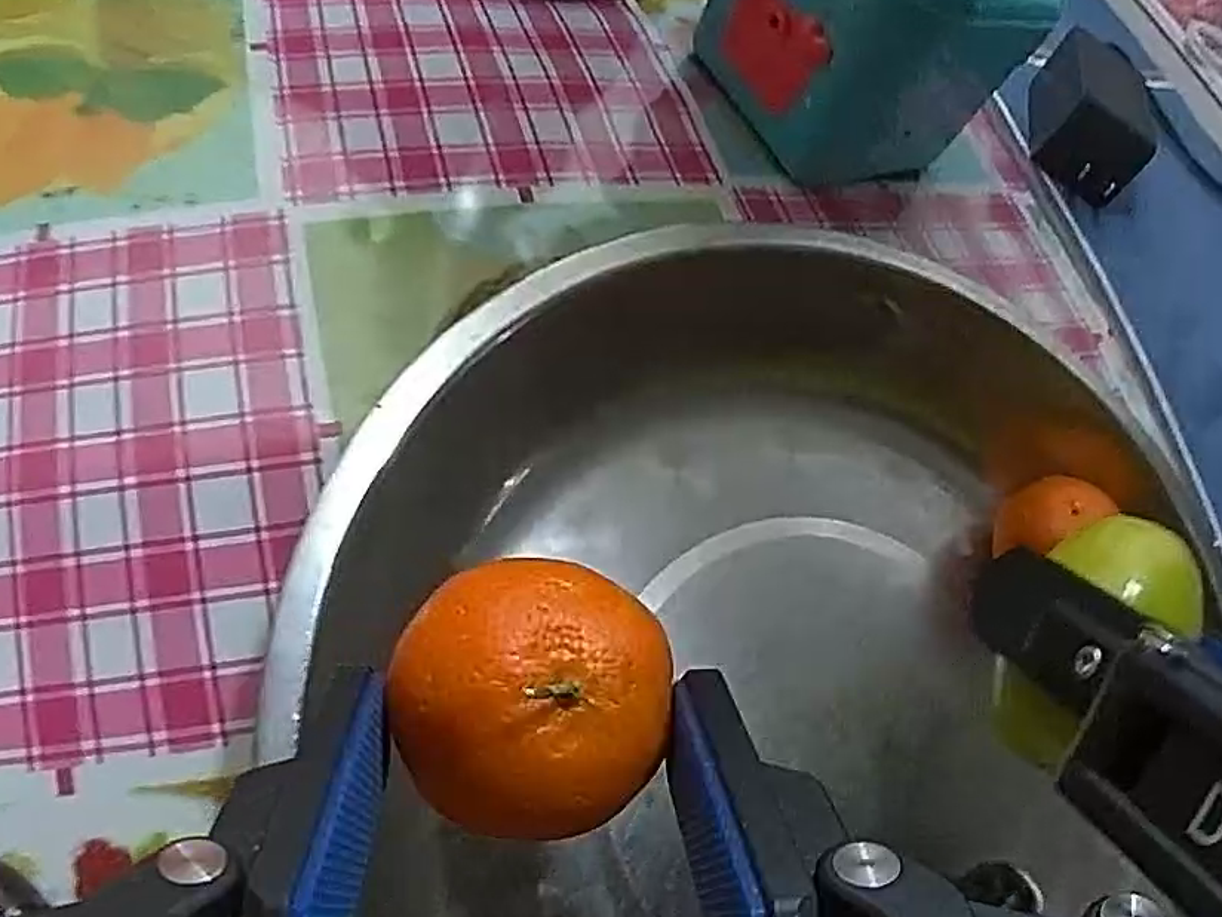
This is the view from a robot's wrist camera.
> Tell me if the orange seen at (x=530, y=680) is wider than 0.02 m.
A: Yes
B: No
A
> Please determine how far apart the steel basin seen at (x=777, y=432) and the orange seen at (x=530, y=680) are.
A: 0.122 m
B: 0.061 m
A
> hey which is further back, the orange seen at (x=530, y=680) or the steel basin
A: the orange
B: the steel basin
B
